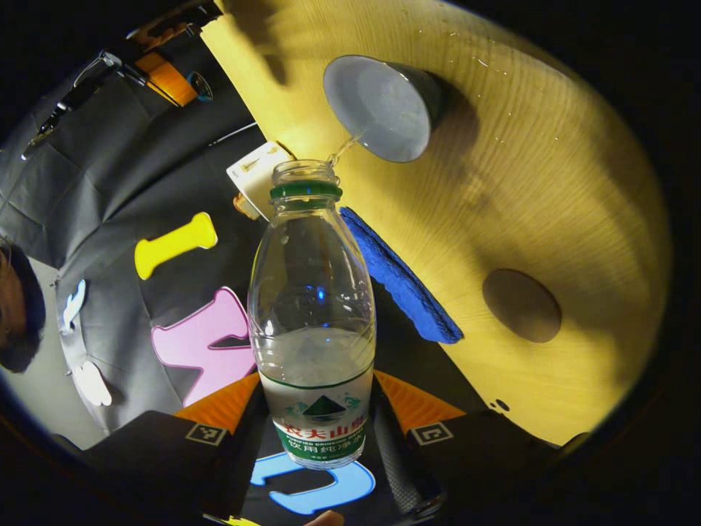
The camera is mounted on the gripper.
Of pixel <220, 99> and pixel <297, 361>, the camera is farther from pixel <220, 99>.
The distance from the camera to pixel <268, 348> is 9.3 cm.
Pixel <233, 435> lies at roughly 5.8 cm from the camera.
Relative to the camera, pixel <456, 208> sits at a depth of 18.1 cm.
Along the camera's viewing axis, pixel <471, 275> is 23.0 cm out.
